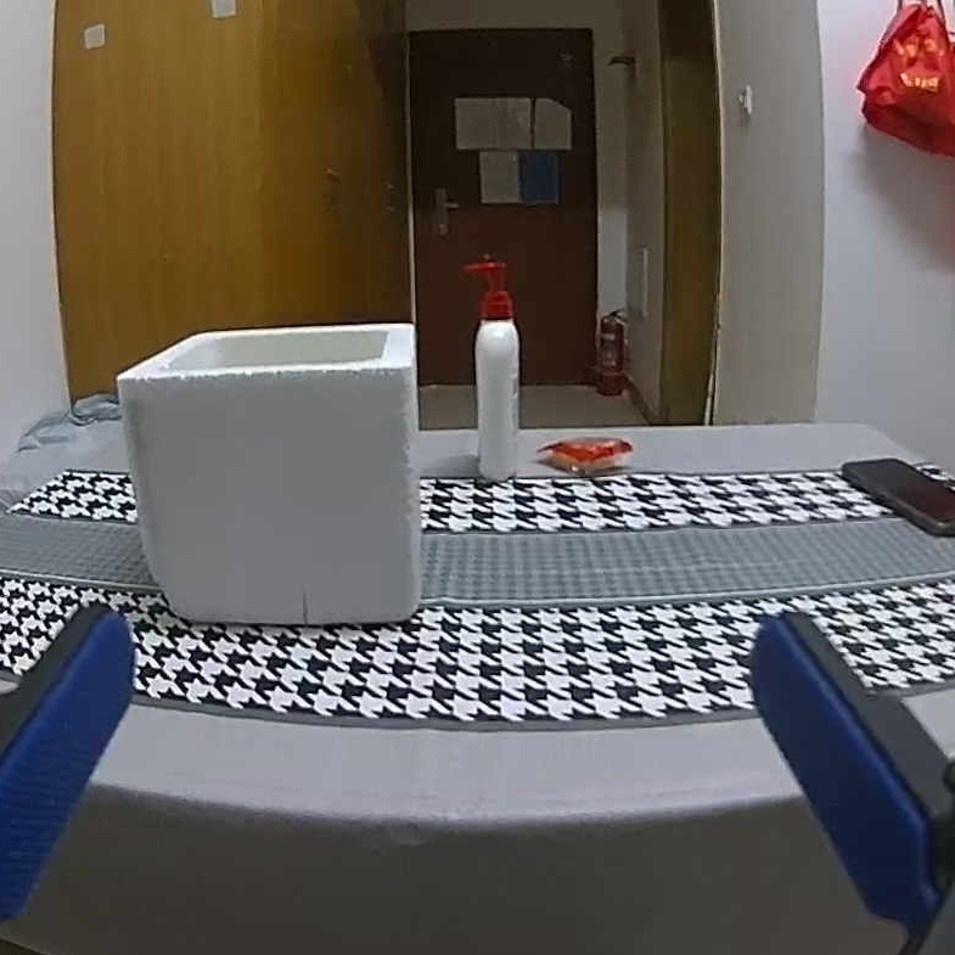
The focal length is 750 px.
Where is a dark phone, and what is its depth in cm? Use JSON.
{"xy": [919, 495], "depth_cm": 56.4}
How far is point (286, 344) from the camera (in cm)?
56.6
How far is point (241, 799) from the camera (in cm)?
29.4
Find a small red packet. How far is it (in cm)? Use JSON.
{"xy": [585, 450], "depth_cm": 70.3}
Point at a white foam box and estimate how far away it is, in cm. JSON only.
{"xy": [281, 472], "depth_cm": 42.1}
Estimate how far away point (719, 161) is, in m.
2.238
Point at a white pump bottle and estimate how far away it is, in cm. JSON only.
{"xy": [495, 388], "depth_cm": 67.4}
